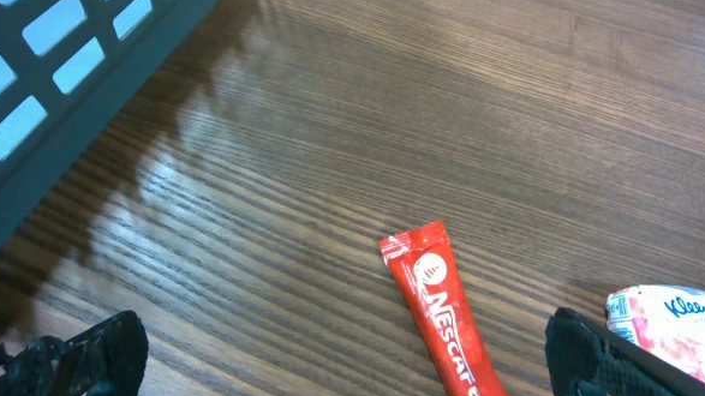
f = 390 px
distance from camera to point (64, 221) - 18.8 centimetres
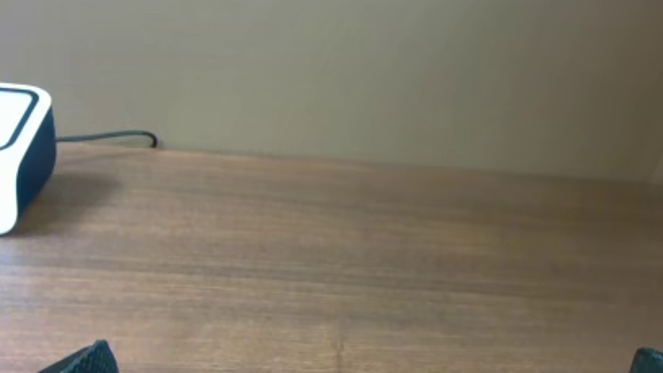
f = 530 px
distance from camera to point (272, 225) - 50.5 centimetres
